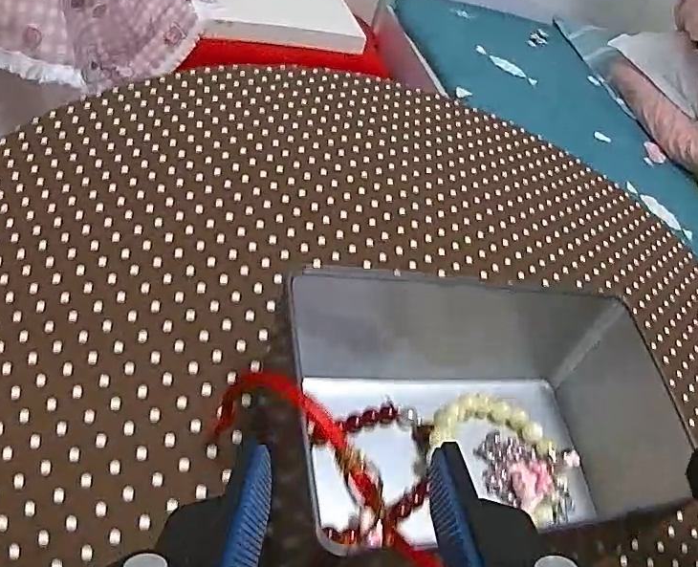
**Question:** What's the distance to the point at x=572, y=162 from the camera position?
A: 447 mm B: 631 mm
**Answer:** A: 447 mm

**Question:** What's the distance to the point at x=470, y=360 from the camera position?
A: 70 mm B: 131 mm C: 245 mm
**Answer:** C: 245 mm

**Question:** What's the distance to the point at x=182, y=39 from the camera position?
A: 2471 mm B: 1689 mm C: 3615 mm D: 1154 mm
**Answer:** D: 1154 mm

**Question:** What's the distance to the point at x=38, y=512 from the camera position?
A: 79 mm B: 173 mm C: 379 mm
**Answer:** B: 173 mm

**Question:** What's the distance to the point at x=573, y=222 from the camera position?
A: 664 mm B: 385 mm
**Answer:** B: 385 mm

**Question:** What's the distance to the point at x=553, y=133 from the camera position?
A: 1634 mm B: 1124 mm
**Answer:** B: 1124 mm

**Question:** If I'm looking through this camera, how far away is the point at x=77, y=84?
A: 719 mm B: 1429 mm C: 5651 mm D: 2842 mm
**Answer:** A: 719 mm

**Question:** How far is it from the point at x=553, y=133 over to the point at x=38, y=512?
A: 533 mm B: 784 mm C: 1153 mm
**Answer:** C: 1153 mm

